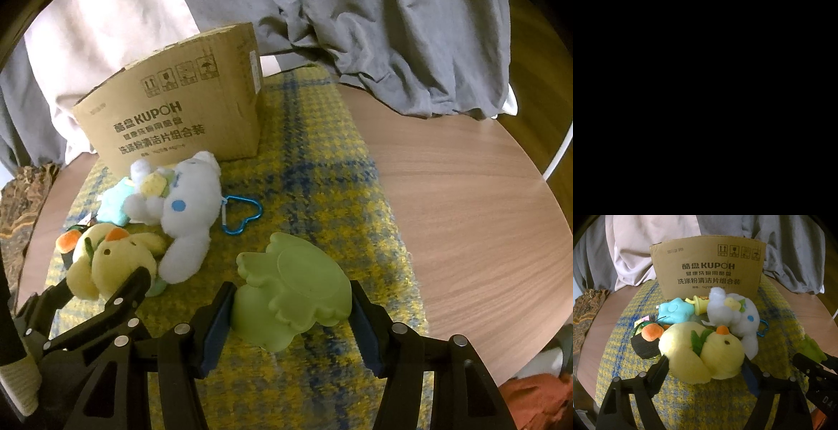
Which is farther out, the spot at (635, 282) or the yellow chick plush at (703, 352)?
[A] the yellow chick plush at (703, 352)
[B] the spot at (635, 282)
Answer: B
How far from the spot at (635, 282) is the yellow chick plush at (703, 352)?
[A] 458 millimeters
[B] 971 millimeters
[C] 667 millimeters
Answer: A
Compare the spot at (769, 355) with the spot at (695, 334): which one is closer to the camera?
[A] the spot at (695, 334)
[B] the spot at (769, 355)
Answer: A
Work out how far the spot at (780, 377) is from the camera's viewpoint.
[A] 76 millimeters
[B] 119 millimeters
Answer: B
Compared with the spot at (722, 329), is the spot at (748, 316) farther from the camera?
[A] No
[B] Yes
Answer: B
